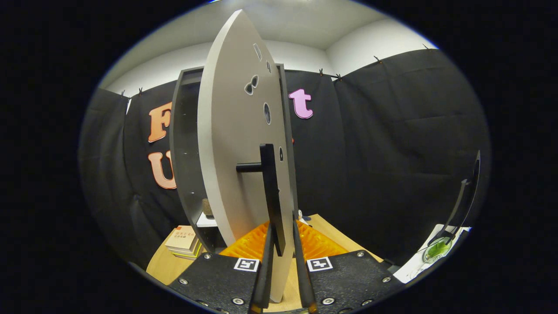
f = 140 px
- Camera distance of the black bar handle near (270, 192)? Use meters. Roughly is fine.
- 0.12 m
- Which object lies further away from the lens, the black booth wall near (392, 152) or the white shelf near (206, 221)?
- the black booth wall
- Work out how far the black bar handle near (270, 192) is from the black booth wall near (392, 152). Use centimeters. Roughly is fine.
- 95 cm
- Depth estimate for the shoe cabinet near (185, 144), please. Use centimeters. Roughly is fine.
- 40 cm
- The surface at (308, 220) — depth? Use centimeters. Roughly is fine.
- 84 cm
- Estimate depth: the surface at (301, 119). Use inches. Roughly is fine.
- 38 in
